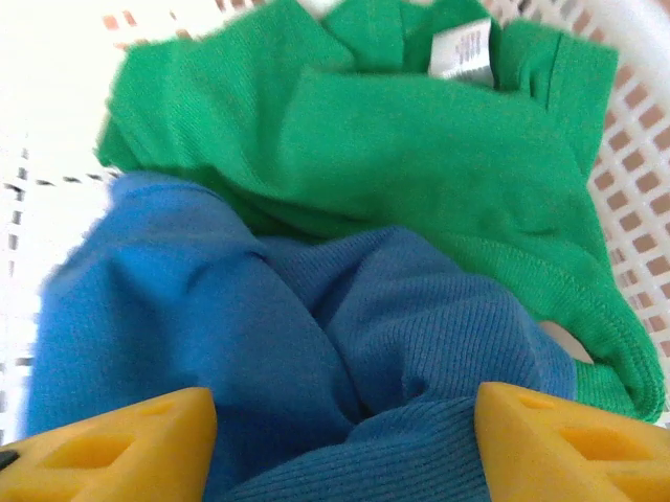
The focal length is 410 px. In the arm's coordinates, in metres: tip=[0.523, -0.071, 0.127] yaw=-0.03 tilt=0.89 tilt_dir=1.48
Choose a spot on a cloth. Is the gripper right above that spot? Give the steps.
Cloth: pixel (342, 355)
Going straight down, the gripper lands at: (338, 413)
Offset right in the picture ≈ 0.002 m
Offset up in the picture ≈ 0.017 m
Picture right, in the arm's axes = (cos(yaw), sin(yaw)) = (cos(-0.03), sin(-0.03)) = (1.000, -0.030)
Picture up, in the arm's axes = (-sin(yaw), cos(yaw)) = (0.030, 1.000)
Move = offset right × picture right + offset up × picture up = 0.002 × (1.000, -0.030) + 0.017 × (0.030, 1.000) = (0.003, 0.017) m
Goal = tip + move = (0.523, -0.071) + (0.003, 0.017) = (0.526, -0.054) m
Length of the move = √(0.003² + 0.017²) = 0.017 m
Lined up (within 0.02 m)? 0.017 < 0.02, so yes
